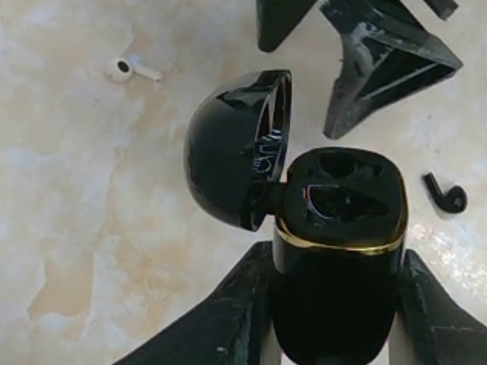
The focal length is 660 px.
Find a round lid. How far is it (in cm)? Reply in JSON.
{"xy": [232, 141], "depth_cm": 11.3}
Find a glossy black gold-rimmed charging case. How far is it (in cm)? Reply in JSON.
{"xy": [339, 205], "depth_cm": 10.8}
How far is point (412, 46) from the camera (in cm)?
27.8
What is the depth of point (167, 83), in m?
0.389
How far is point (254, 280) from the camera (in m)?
0.118
